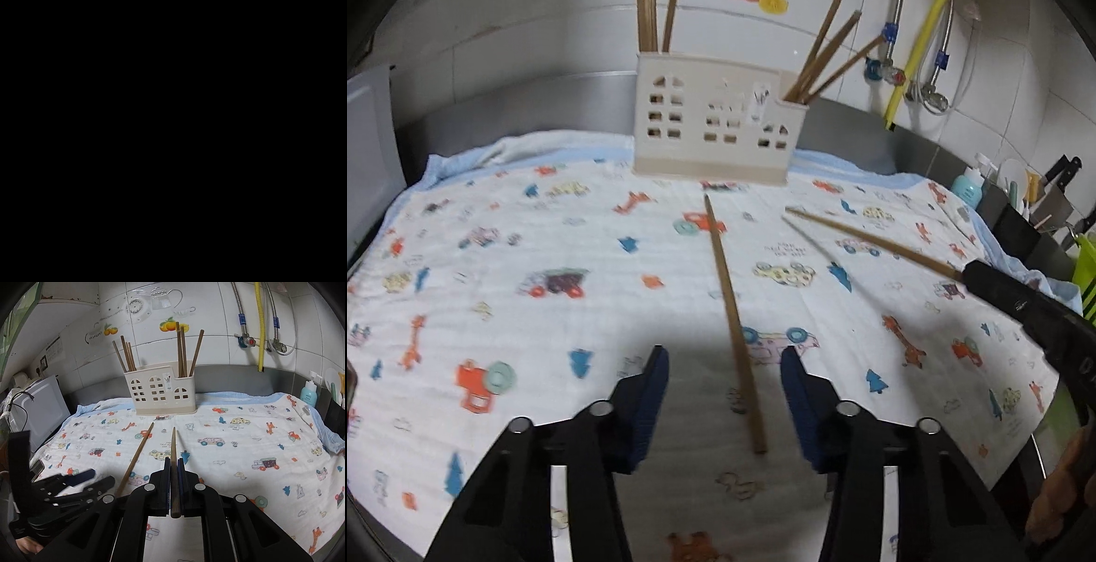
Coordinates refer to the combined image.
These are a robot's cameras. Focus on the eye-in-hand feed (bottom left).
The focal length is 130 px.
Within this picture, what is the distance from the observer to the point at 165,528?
14.2cm

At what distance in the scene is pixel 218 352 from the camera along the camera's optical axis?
39.0 cm

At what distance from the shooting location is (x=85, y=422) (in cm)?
45.6

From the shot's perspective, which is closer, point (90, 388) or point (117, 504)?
point (117, 504)

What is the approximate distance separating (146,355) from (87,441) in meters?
0.36

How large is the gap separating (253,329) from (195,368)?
276mm

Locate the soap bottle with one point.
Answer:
(309,394)

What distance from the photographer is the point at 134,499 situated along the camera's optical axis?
6.7 centimetres

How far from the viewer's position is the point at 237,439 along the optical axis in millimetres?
259

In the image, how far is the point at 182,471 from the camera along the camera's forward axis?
0.10 meters

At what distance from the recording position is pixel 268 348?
0.33m

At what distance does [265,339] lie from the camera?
303mm

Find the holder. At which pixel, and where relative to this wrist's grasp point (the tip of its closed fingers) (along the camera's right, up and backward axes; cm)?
[160, 392], offset (-3.2, 13.5, -22.3)

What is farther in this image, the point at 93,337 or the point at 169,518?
the point at 93,337

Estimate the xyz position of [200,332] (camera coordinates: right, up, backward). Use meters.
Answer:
(0.058, 0.192, -0.210)

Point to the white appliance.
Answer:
(40,407)

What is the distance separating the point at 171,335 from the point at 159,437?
0.35 metres

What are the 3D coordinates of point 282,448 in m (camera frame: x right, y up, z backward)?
(0.236, -0.043, -0.208)

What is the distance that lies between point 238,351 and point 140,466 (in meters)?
0.47

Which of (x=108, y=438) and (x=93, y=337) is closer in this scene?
(x=108, y=438)
